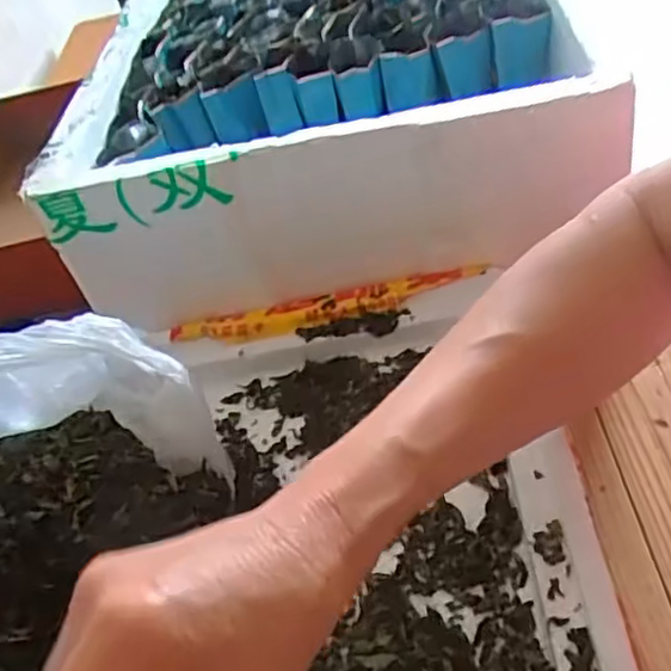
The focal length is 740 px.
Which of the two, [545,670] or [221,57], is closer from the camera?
[545,670]

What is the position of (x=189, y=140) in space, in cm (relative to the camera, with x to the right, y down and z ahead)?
(-10.5, -14.1, 53.8)

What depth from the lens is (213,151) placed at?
17.08 inches

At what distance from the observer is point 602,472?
0.415 metres

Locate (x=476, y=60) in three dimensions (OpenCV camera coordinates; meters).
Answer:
(0.105, -0.203, 0.540)

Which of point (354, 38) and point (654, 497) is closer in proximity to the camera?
point (654, 497)

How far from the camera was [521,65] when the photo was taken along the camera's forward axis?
1.821 ft

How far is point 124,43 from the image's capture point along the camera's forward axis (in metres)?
0.616

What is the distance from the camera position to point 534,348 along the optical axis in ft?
0.993

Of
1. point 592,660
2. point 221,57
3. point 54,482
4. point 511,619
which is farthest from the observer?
point 221,57

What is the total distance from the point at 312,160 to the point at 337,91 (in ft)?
0.405

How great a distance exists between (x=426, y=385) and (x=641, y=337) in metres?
0.108

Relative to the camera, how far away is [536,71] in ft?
1.857

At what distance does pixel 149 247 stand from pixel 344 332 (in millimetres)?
135

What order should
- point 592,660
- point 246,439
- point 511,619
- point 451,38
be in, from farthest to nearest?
point 451,38
point 246,439
point 511,619
point 592,660

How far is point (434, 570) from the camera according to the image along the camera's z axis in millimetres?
373

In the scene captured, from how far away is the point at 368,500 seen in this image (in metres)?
0.254

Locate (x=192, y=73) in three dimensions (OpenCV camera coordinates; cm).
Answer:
(-10.9, -20.0, 56.9)

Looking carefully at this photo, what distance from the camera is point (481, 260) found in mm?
475

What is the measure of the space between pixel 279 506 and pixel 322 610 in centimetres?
4.0

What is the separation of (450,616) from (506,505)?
0.066 meters

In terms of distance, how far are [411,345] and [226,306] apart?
0.129 meters

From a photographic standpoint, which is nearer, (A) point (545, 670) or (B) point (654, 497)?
(A) point (545, 670)
